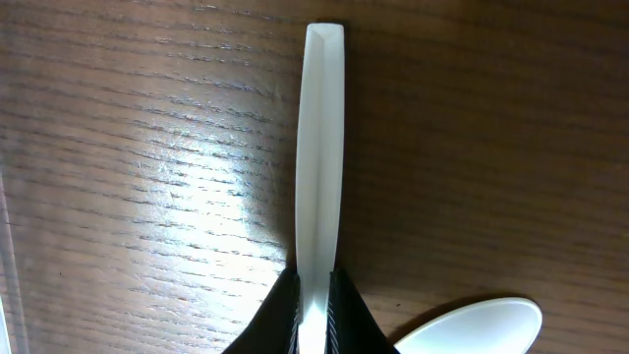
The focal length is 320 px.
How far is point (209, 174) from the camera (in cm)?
8.6
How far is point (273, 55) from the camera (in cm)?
7.4
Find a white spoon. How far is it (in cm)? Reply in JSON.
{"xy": [492, 327], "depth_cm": 9.7}
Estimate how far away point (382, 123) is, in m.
0.078
